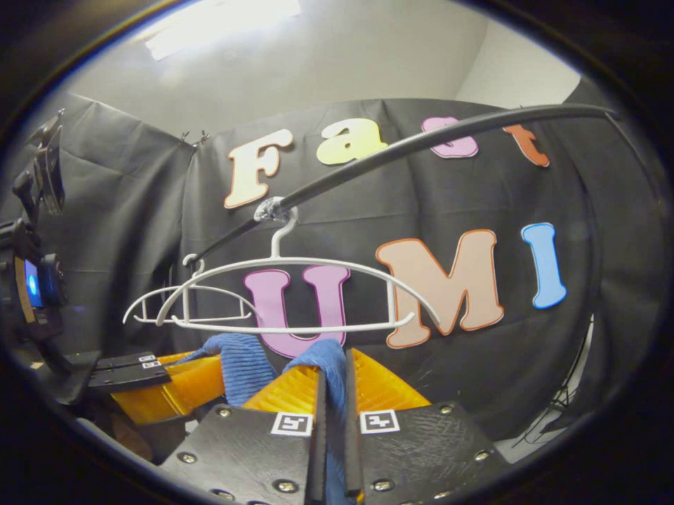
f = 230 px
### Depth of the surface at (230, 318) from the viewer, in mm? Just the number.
575

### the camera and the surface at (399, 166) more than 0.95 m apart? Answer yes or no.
no

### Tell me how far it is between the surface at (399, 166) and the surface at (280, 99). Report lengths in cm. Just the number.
102

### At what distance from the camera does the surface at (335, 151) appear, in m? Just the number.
0.69

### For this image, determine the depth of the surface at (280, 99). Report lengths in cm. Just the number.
104

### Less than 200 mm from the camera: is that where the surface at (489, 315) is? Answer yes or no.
no

